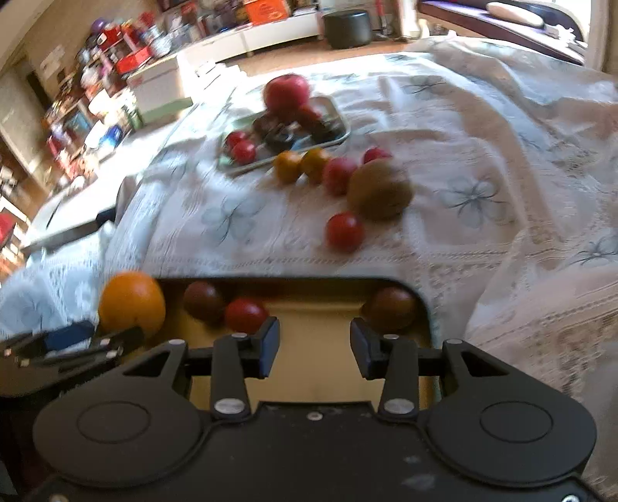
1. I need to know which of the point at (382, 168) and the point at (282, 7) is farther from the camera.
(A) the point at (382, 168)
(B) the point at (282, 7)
(B)
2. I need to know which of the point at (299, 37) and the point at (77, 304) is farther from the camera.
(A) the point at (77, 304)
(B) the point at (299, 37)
(B)
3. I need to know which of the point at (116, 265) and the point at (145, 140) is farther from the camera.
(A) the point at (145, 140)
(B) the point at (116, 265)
(A)
